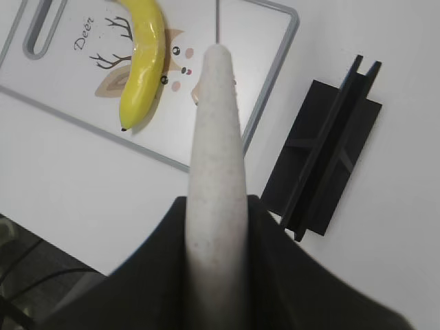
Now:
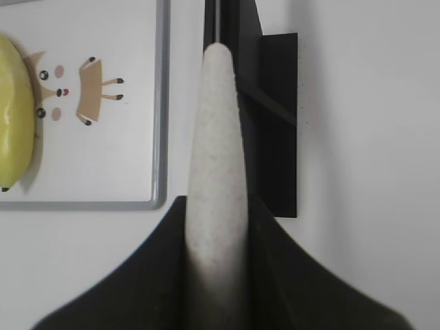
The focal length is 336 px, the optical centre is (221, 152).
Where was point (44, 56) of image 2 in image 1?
[181, 34]
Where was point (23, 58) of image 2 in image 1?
[165, 29]
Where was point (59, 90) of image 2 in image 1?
[184, 68]
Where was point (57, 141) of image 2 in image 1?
[169, 106]
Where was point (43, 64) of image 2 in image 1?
[178, 42]
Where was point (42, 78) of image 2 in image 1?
[174, 52]
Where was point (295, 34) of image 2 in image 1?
[384, 104]
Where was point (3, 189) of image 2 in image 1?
[122, 129]
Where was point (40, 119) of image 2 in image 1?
[162, 84]
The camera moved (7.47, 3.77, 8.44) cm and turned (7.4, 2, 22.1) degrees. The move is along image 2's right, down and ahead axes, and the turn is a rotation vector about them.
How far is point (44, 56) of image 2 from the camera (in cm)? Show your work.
In image 1: (181, 34)
Lens distortion: small
Corrected for the turn = (181, 34) rotated by (-7.4, -2, -22.1) degrees = (138, 104)
Disparity in x = 138 - 44 = 94 px
Pixels from centre = 138 - 221 = -83 px
Depth = (focal length × move right - pixels from centre × move ahead) / disparity = (336 × 7.47 - (-83) × 8.44) / 94 = (2509.92 - (-700.52)) / 94 = 3210.44 / 94 = 34.2 cm
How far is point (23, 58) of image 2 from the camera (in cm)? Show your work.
In image 1: (165, 29)
Lens distortion: small
Corrected for the turn = (165, 29) rotated by (-7.4, -2, -22.1) degrees = (122, 106)
Disparity in x = 122 - 23 = 99 px
Pixels from centre = 122 - 221 = -99 px
Depth = (focal length × move right - pixels from centre × move ahead) / disparity = (336 × 7.47 - (-99) × 8.44) / 99 = (2509.92 - (-835.56)) / 99 = 3345.48 / 99 = 33.8 cm
